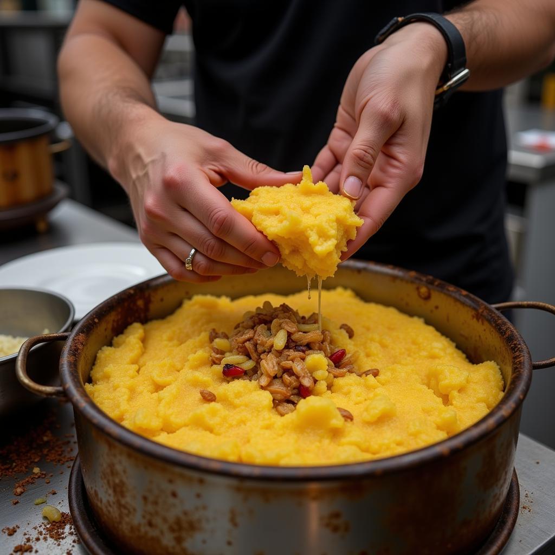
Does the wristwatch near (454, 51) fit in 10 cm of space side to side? Yes.
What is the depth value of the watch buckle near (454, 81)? About 64.5 cm.
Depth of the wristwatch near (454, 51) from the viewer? About 63.5 cm.
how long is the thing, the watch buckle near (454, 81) About 3.0 cm.
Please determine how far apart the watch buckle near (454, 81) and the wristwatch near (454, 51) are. About 2.2 cm.
